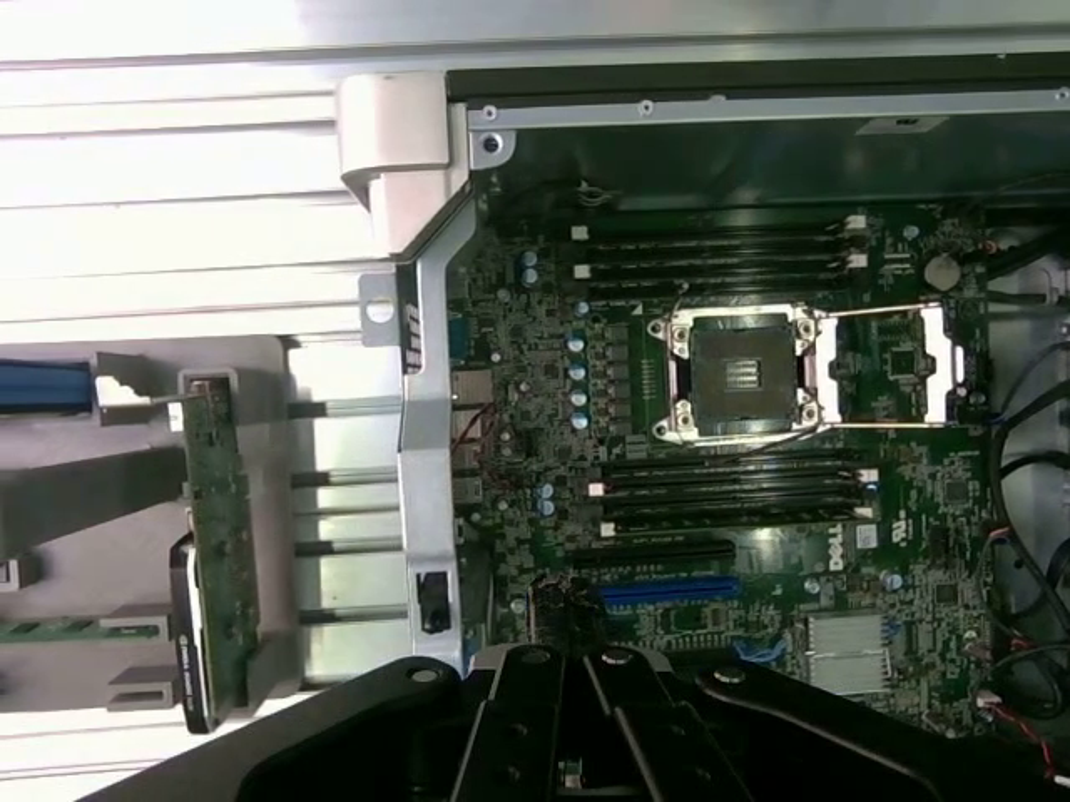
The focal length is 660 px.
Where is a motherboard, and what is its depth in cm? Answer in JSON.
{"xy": [723, 410], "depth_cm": 36.0}
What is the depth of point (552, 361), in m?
0.358
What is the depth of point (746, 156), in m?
0.260
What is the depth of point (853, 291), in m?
0.360
